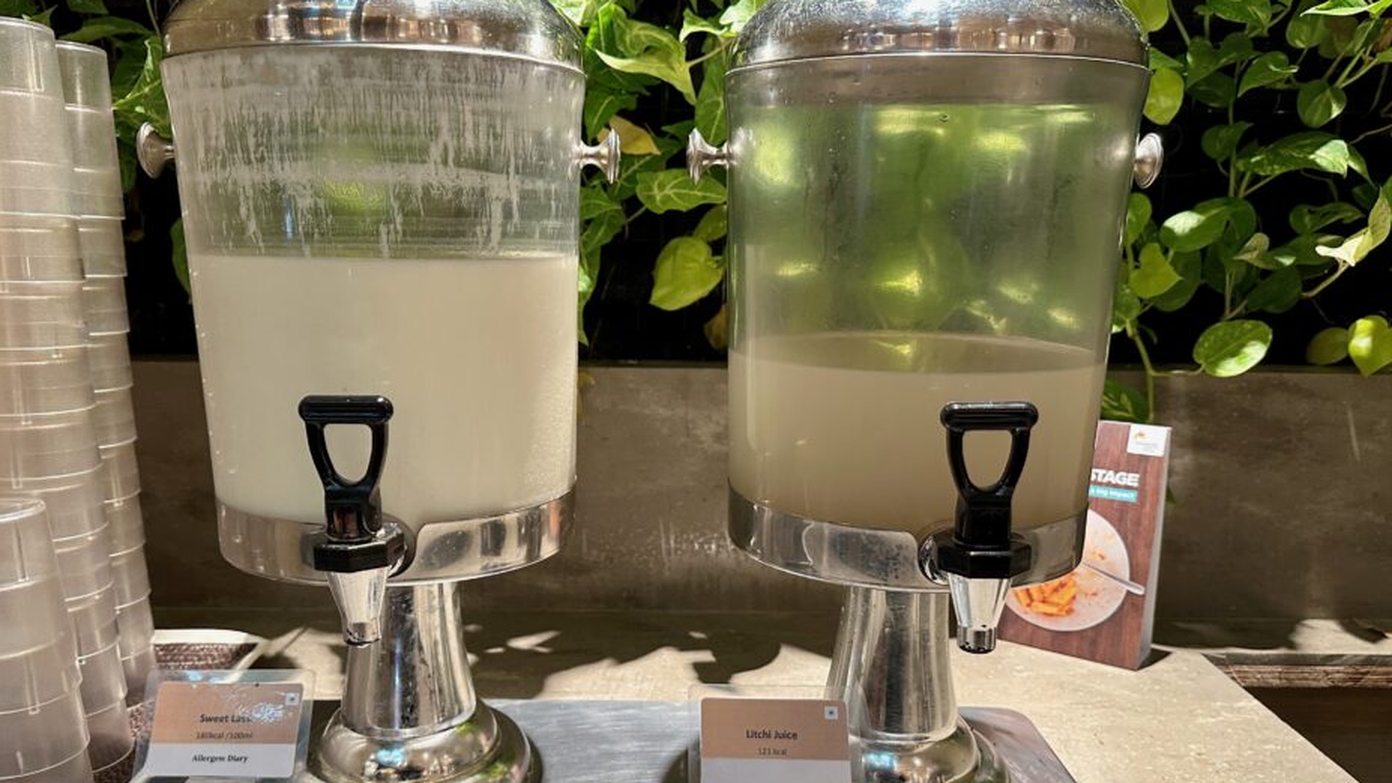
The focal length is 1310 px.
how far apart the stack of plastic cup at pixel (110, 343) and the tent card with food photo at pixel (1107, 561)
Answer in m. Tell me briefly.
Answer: Straight line: 0.72 meters.
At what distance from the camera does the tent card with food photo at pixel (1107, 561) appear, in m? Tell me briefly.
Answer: 0.98 meters.
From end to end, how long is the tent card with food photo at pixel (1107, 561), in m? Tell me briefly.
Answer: About 0.18 meters.
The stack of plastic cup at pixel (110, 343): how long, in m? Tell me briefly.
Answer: Probably 0.43 meters.
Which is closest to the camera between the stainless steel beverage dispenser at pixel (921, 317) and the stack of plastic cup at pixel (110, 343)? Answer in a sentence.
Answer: That would be the stainless steel beverage dispenser.
